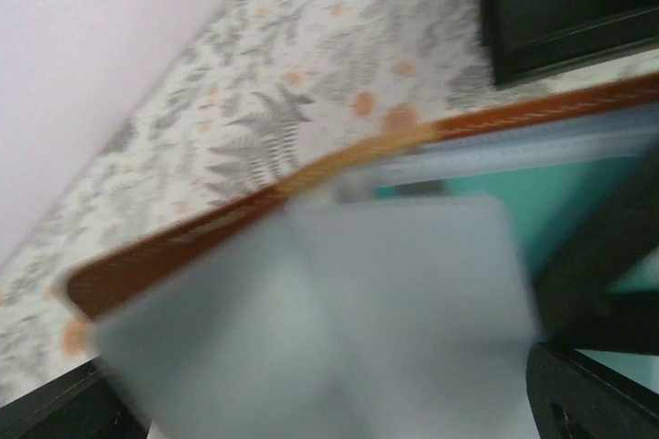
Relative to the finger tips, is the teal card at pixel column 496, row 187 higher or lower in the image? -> Higher
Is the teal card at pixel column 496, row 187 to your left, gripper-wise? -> No
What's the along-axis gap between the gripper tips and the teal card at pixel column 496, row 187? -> 0.6 cm
